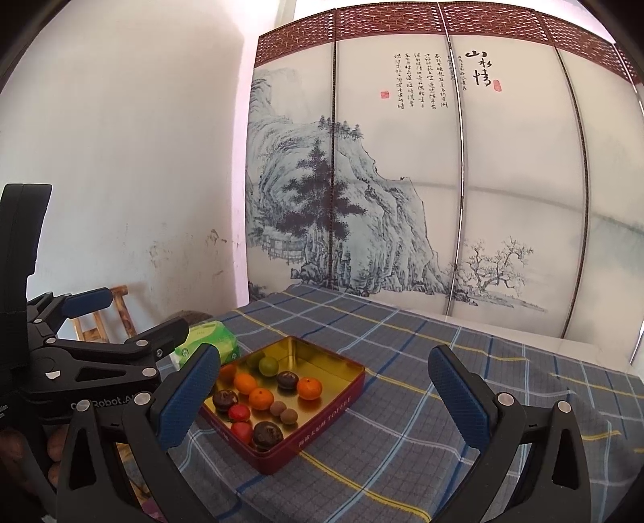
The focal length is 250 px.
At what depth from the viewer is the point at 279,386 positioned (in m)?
0.39

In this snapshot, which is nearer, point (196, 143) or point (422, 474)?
point (422, 474)

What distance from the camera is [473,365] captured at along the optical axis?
445mm

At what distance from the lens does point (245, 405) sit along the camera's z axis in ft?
1.13

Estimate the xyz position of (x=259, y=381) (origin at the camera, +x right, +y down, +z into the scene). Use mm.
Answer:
(-113, 194, 407)

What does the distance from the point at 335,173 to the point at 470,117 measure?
1.899 feet

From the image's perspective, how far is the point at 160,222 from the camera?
0.91 m

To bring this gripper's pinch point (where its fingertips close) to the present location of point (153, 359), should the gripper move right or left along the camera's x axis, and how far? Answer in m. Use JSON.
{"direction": "left", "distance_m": 0.088}

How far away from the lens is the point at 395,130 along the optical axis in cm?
77.5

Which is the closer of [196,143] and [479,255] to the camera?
[479,255]

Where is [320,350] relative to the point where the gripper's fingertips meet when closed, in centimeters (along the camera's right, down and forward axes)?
(-0.5, 10.8, 31.7)

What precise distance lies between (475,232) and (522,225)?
17.7 cm

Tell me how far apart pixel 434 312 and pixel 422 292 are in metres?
0.09

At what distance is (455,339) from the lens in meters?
0.56

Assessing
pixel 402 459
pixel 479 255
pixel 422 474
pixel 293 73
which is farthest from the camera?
pixel 293 73

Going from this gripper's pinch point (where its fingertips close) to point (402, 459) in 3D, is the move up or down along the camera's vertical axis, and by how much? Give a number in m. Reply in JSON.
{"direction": "down", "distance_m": 0.210}

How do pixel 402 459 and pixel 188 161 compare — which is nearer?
pixel 402 459

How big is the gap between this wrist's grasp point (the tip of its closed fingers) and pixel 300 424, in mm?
266

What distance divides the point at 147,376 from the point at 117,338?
42.60 inches

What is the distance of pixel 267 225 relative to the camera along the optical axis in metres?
1.14

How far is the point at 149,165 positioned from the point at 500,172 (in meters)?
1.36

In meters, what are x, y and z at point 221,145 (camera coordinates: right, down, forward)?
(-0.515, -0.653, 1.070)

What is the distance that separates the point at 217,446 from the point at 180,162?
3.672 ft

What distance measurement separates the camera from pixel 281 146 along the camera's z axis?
3.299 feet

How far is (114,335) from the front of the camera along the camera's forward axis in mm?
757

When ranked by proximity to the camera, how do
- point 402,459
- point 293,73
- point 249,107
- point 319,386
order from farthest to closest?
point 249,107 > point 293,73 > point 319,386 > point 402,459

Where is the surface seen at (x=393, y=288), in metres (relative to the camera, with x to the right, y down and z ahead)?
(0.268, 0.060, 0.921)
